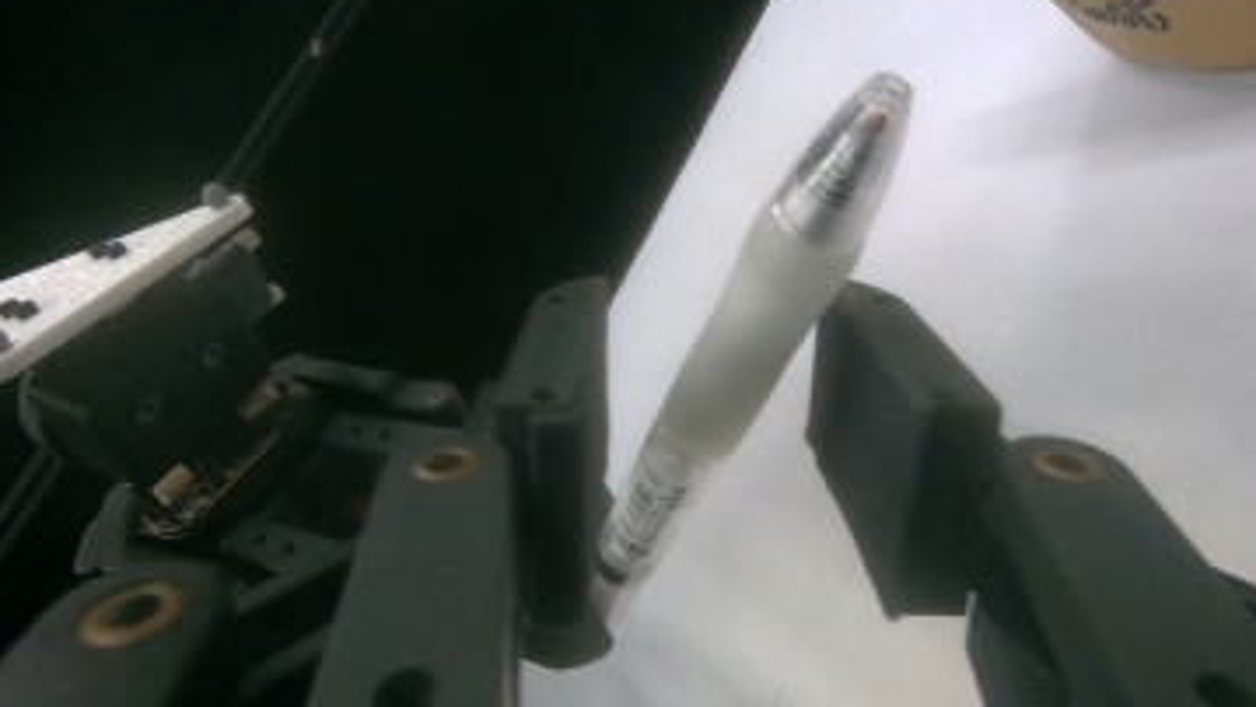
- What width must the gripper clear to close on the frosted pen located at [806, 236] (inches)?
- ~0.4 inches
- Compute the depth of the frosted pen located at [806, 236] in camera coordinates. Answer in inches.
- ~3.1 inches
